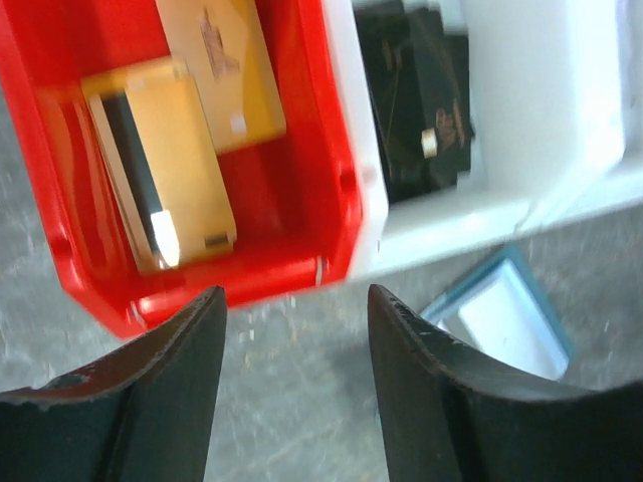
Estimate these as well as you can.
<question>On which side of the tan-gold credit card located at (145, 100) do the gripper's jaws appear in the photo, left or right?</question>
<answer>Right</answer>
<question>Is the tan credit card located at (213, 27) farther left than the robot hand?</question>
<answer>Yep</answer>
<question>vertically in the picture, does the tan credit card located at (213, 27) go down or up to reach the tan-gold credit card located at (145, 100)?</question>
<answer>Down</answer>
